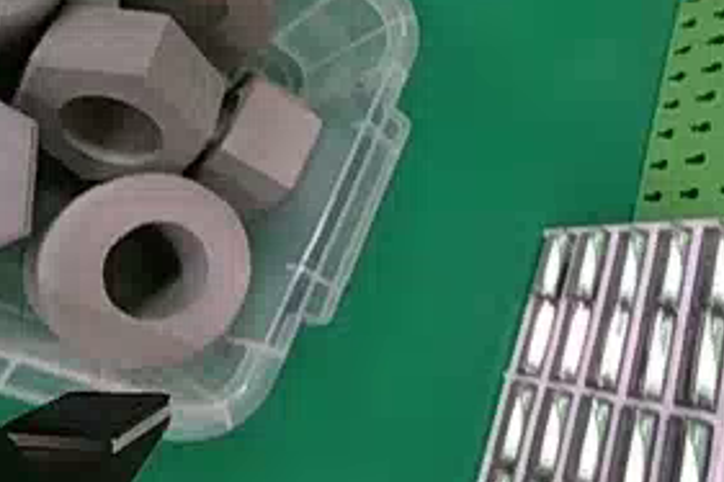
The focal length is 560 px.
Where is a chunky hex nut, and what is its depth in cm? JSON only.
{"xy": [119, 94], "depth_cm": 27.1}
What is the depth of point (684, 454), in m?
0.40
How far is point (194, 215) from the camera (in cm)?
28.9
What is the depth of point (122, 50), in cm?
27.0
